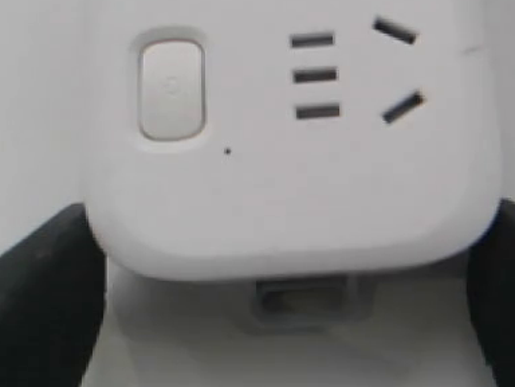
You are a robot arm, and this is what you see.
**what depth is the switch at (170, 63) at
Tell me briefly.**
Somewhere near 10.4 cm.

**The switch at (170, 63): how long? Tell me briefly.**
I'd put the switch at (170, 63) at 1.6 cm.

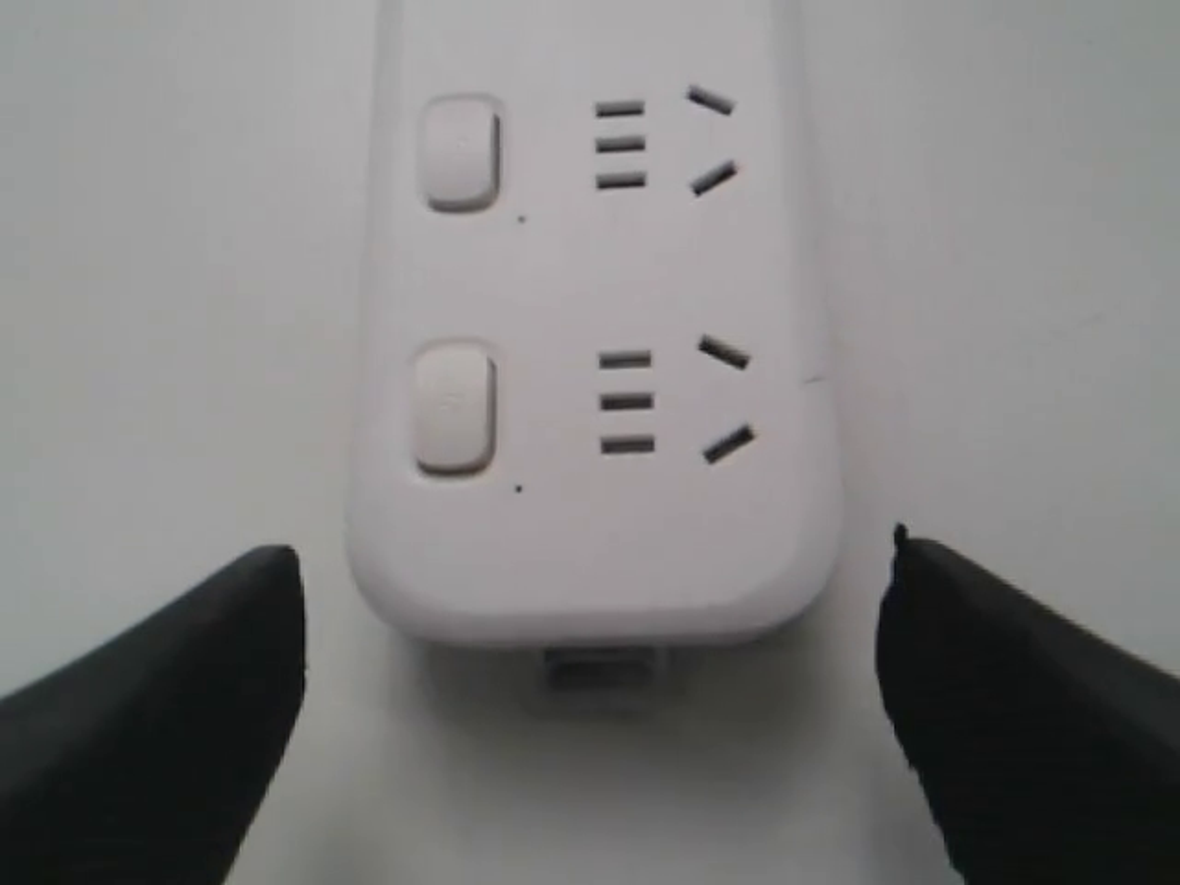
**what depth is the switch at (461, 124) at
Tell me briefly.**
Somewhere near 13.5 cm.

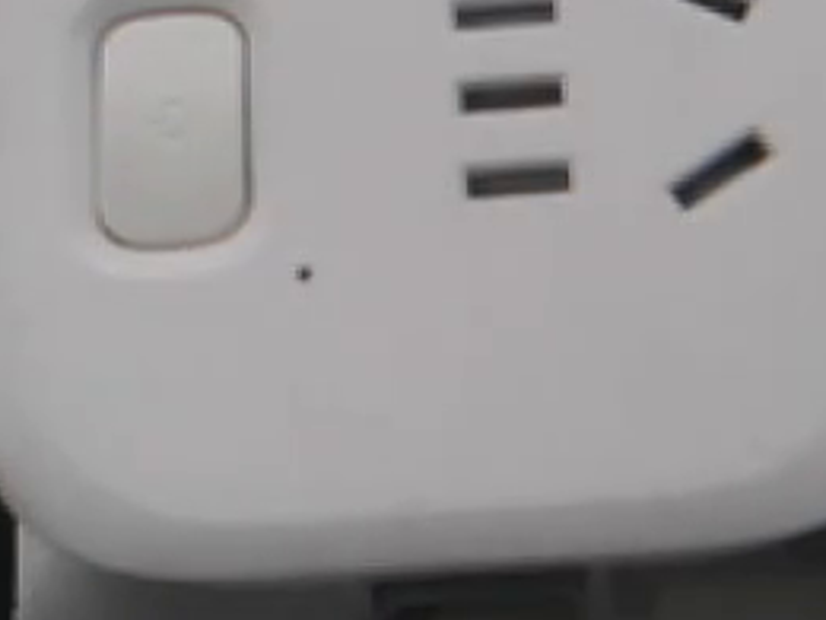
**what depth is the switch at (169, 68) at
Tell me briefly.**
Somewhere near 10.3 cm.

